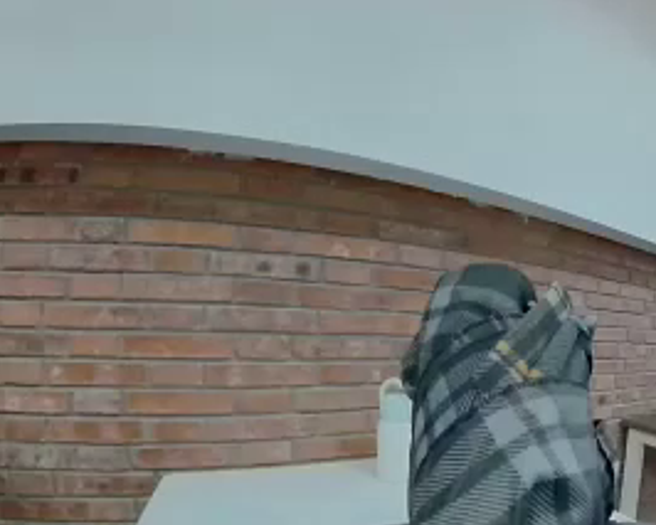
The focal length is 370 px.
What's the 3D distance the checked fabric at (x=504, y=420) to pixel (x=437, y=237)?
100.9 cm

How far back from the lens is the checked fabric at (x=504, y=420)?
7.8 cm

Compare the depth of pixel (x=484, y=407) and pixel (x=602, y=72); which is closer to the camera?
pixel (x=484, y=407)

